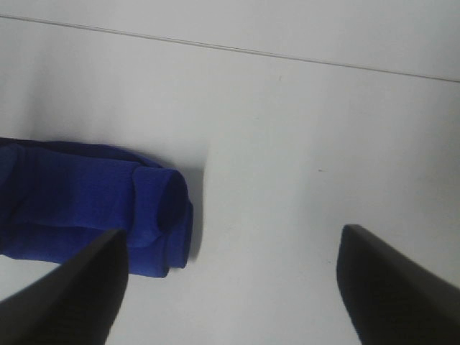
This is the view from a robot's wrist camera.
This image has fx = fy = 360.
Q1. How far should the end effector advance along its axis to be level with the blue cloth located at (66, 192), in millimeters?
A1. 134 mm

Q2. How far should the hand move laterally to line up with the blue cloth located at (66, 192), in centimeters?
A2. left 11.4 cm

